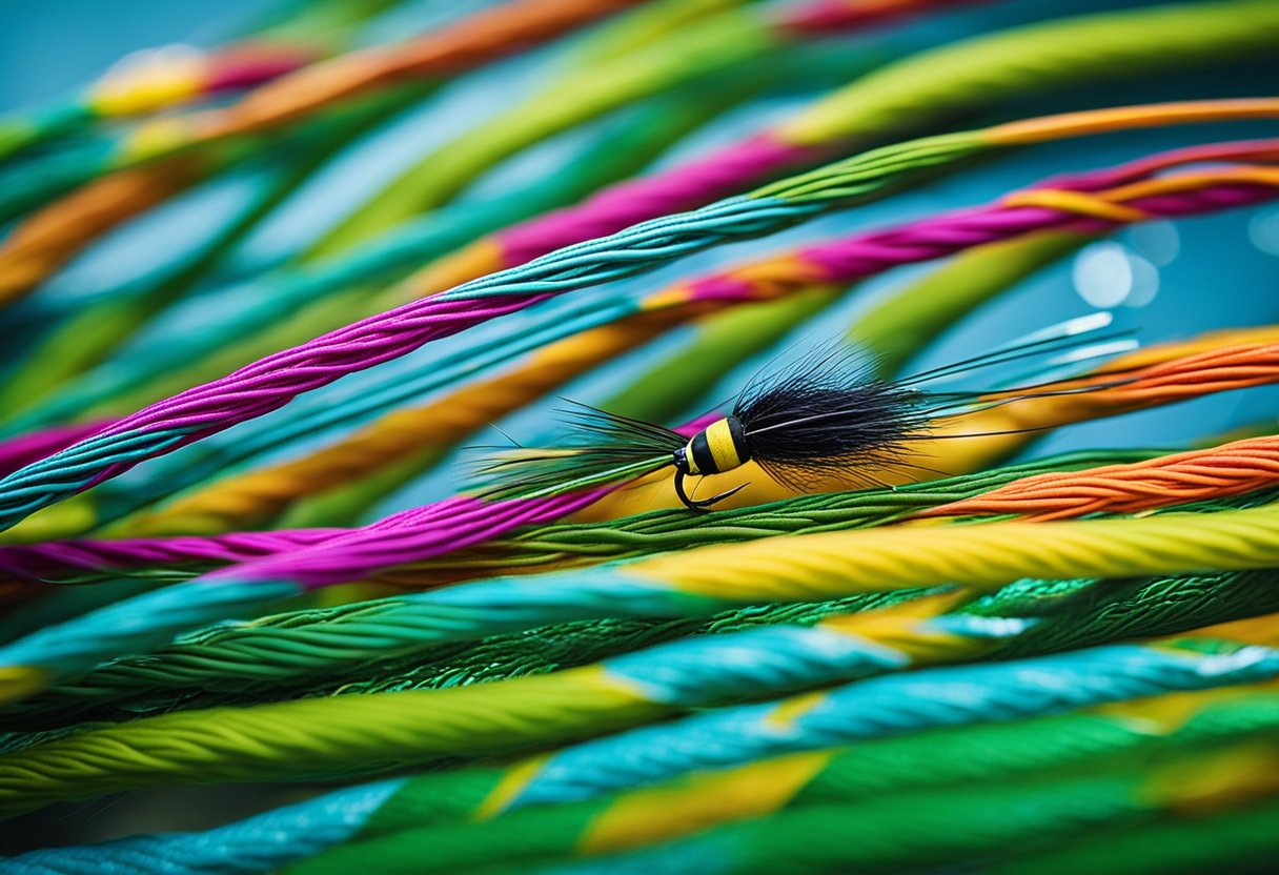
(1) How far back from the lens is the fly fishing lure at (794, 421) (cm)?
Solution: 9.1 centimetres
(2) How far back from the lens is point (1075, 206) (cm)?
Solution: 9.7 centimetres
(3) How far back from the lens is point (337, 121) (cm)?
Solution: 12.4 centimetres
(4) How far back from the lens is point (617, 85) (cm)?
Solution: 11.7 centimetres
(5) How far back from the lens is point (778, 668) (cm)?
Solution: 8.7 centimetres
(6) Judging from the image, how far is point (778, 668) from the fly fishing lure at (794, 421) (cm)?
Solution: 1.9 centimetres
